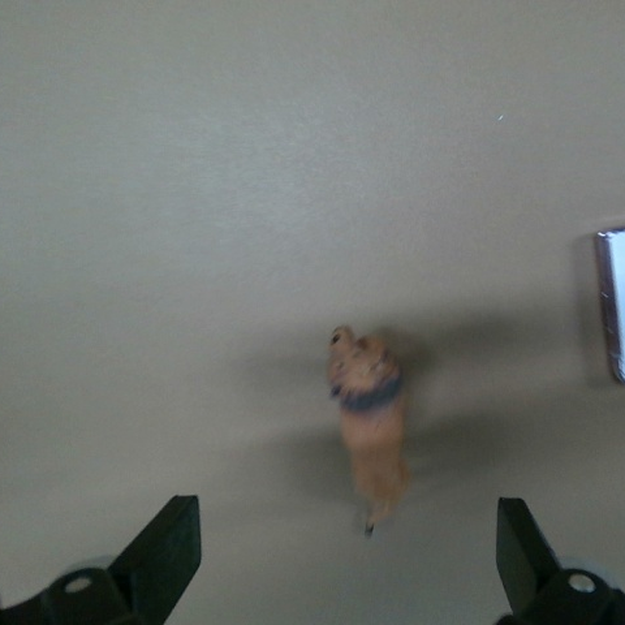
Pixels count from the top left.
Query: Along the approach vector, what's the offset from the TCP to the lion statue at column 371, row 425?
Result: Around 6.4 centimetres
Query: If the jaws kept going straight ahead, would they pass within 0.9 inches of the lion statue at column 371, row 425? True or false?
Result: True
